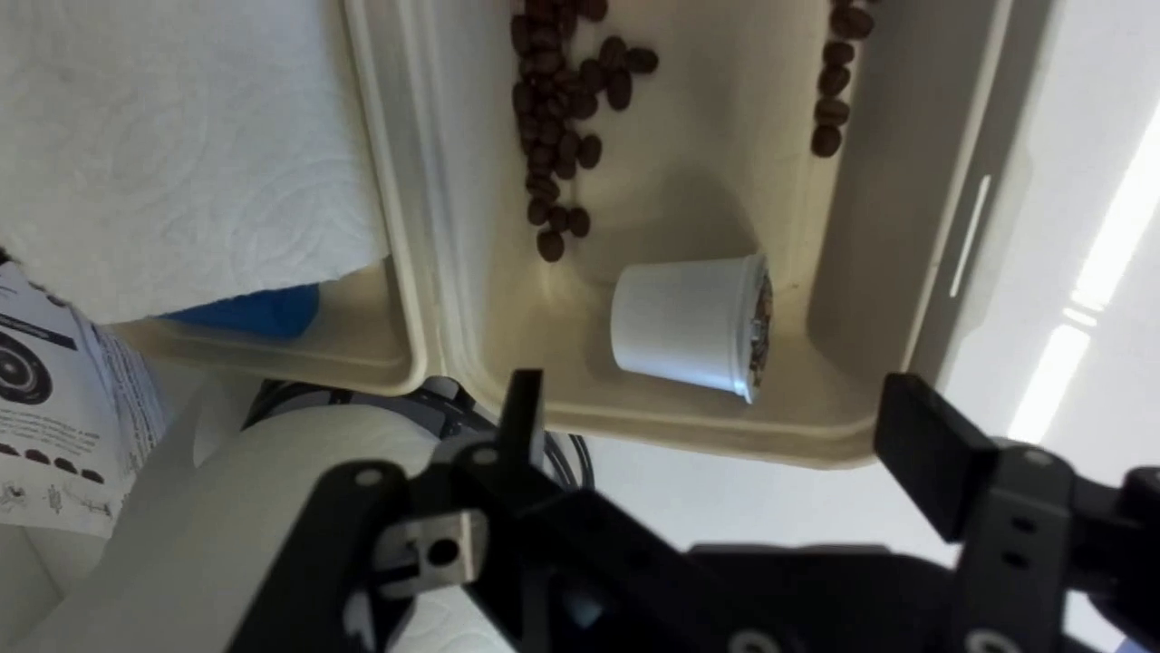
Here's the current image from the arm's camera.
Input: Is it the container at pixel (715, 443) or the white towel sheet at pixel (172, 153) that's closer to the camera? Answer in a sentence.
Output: Of the container at pixel (715, 443) and the white towel sheet at pixel (172, 153), the one in front from the camera's view is the white towel sheet.
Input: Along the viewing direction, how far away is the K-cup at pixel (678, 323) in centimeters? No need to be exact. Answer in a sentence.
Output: The z-distance from the camera to the K-cup at pixel (678, 323) is 21 centimeters.
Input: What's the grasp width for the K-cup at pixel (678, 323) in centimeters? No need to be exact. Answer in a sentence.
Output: The estimated width of the K-cup at pixel (678, 323) is 5 centimeters.
